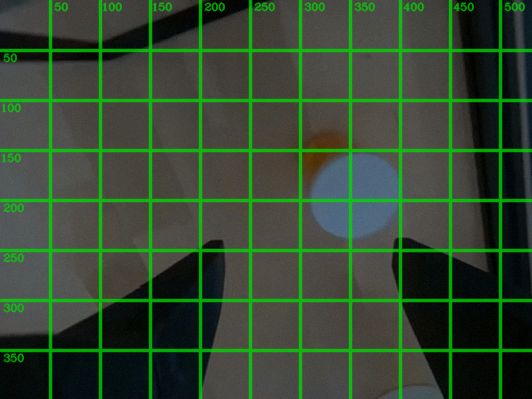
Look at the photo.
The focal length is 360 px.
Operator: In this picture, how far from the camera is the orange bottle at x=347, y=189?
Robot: 0.171 meters
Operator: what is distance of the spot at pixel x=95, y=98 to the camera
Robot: 0.209 meters
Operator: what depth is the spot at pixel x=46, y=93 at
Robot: 0.207 meters
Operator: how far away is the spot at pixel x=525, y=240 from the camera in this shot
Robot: 0.231 meters
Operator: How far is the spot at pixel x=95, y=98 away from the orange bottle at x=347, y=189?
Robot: 0.154 meters
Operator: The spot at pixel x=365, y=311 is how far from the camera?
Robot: 0.262 meters
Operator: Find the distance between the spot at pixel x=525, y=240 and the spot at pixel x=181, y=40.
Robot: 0.248 meters
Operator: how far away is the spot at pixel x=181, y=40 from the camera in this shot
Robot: 0.199 meters
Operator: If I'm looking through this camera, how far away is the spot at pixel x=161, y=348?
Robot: 0.065 meters
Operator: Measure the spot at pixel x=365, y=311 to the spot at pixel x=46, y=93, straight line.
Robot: 0.254 meters
